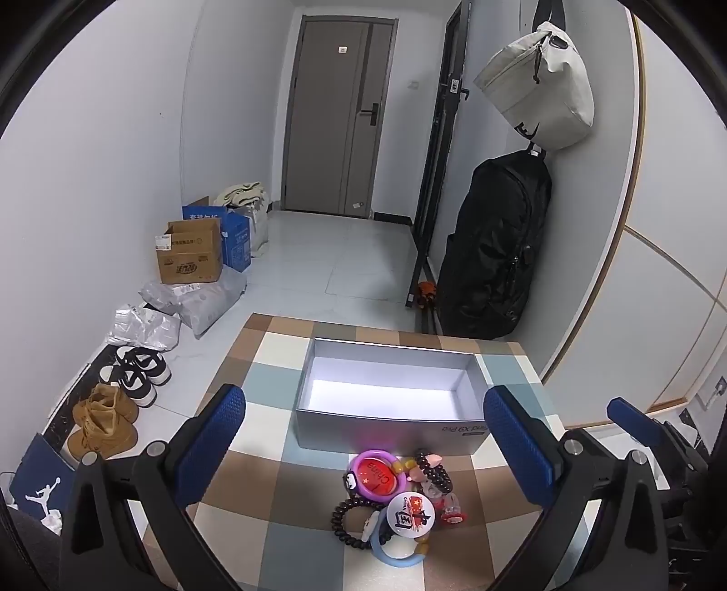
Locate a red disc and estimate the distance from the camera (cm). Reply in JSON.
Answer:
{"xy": [375, 473], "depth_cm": 22.6}

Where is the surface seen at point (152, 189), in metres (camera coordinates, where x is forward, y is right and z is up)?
(0.823, -0.855, 0.492)

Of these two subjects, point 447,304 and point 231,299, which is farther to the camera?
point 231,299

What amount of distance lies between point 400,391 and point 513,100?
52.6 centimetres

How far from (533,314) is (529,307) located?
0.03 meters

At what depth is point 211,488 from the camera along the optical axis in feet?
0.61

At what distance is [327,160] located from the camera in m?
2.23

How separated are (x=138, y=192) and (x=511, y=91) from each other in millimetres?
1199

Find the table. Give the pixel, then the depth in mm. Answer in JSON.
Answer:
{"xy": [273, 355], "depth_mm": 346}

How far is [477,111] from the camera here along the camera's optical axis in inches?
35.17

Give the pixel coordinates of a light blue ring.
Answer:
[395, 553]

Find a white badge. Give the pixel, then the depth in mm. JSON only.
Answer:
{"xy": [411, 512], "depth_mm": 182}

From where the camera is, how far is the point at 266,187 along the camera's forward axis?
2189 mm

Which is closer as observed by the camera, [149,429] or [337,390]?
[337,390]

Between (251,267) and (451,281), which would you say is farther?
(251,267)

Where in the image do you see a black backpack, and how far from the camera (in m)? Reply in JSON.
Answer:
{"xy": [495, 245], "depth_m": 0.497}

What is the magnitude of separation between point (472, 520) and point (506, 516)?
3.8 cm

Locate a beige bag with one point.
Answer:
[541,86]

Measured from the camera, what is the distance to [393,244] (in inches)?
79.12

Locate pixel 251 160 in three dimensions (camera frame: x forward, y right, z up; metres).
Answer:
(1.735, -0.820, 1.098)

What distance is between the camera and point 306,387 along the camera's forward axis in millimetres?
259

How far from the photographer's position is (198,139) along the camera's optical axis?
103.1 centimetres

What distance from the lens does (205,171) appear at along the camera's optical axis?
1.20 m
